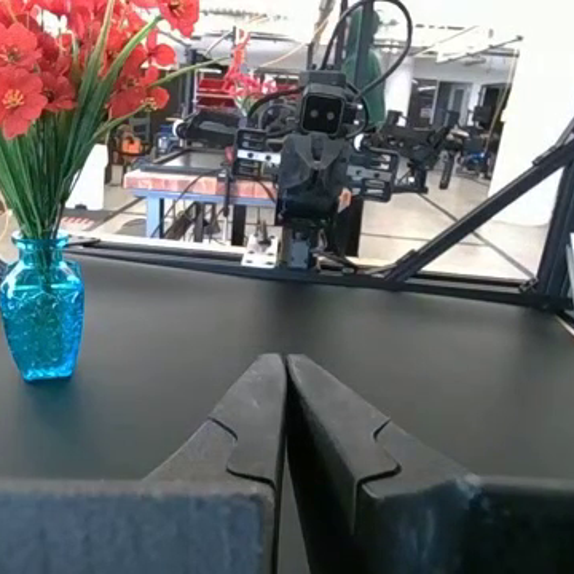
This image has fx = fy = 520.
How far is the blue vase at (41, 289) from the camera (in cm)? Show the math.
Actual size ≈ 12.5 cm
Opposite edges: (41, 239), (41, 380)
Apparent size = 380 - 239 = 141 px
Distance = focal length * actual size / apparent size = 520 * 12.5 / 141 = 46.1 cm
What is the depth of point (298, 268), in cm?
76.5
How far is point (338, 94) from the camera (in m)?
0.56
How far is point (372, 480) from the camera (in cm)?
5.9
